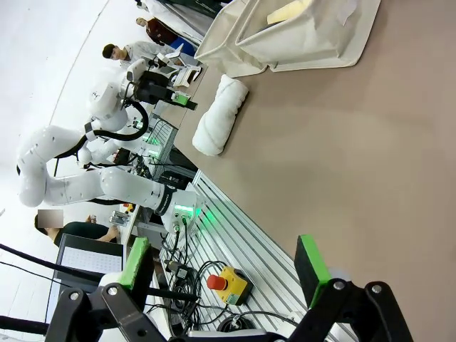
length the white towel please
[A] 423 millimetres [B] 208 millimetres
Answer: [B]
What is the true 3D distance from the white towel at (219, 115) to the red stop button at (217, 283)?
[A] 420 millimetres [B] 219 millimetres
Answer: [A]
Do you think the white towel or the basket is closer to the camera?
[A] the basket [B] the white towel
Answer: [A]
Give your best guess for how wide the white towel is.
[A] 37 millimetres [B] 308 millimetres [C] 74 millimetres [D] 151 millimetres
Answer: [C]
